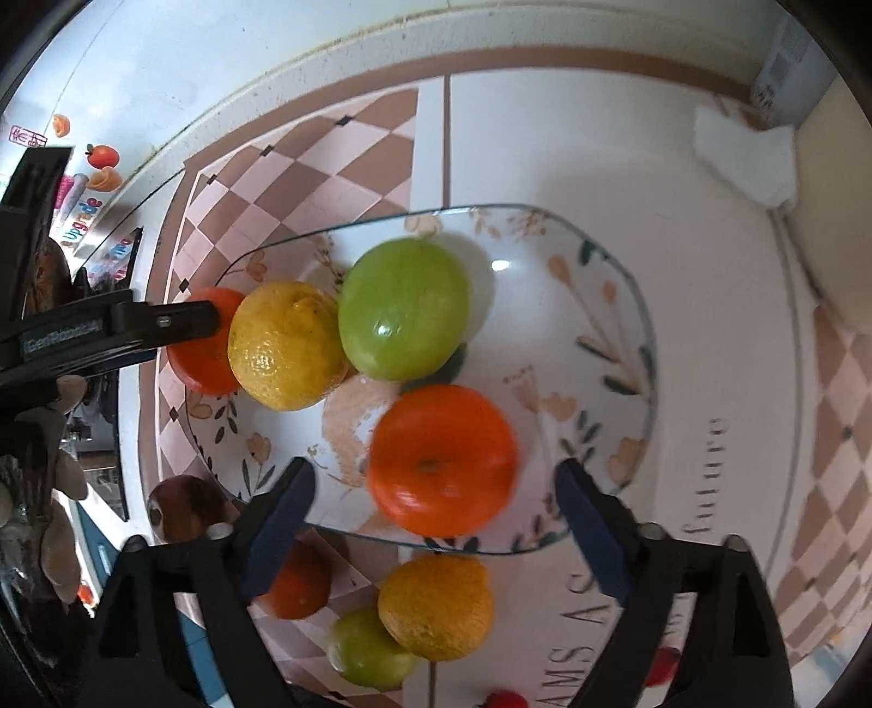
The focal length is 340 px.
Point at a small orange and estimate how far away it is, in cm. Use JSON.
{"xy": [443, 453], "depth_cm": 11.2}
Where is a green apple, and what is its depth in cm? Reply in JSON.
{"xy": [404, 298], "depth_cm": 11.8}
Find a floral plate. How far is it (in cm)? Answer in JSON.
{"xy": [558, 342], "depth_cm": 14.7}
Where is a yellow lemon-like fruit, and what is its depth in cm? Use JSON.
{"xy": [286, 355], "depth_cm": 12.9}
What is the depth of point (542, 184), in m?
0.16
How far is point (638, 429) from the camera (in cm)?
11.8
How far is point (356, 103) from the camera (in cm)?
20.4
